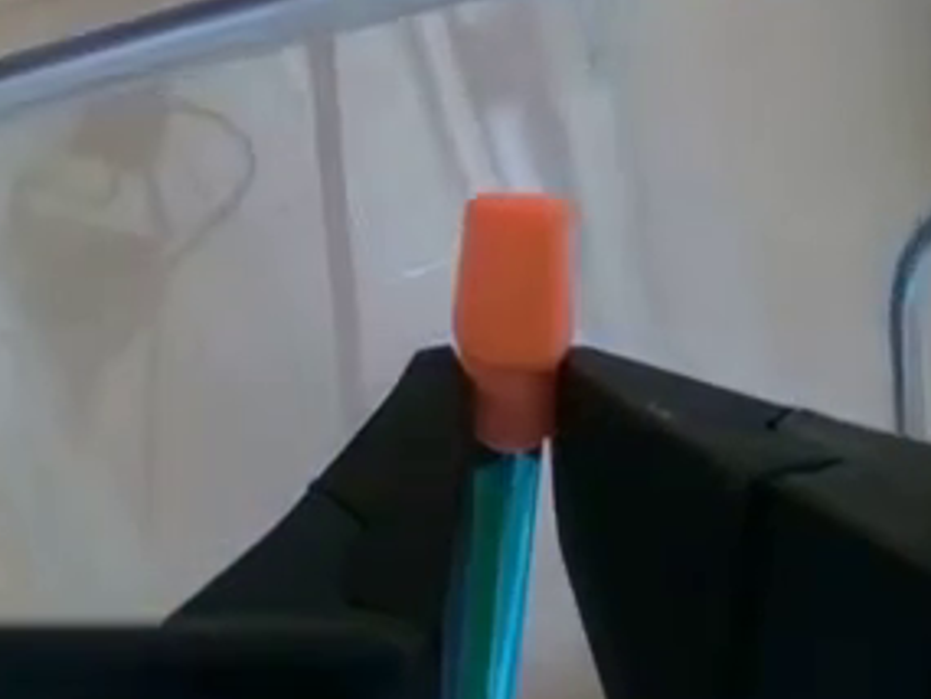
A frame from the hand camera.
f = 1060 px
the orange cap seen at column 517, row 223 est. width: 10 mm
the orange cap seen at column 517, row 223 distance from lens: 95 mm
the orange cap seen at column 517, row 223 max extent: 24 mm
